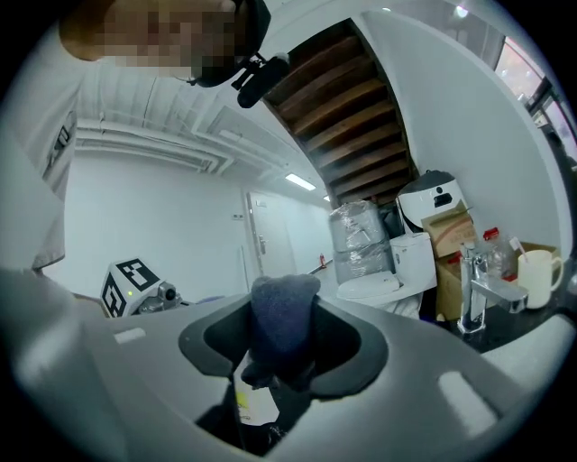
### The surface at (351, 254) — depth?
1.14 metres

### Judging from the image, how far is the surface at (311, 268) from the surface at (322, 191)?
2.52 metres

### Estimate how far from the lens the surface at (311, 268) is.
3.34 metres

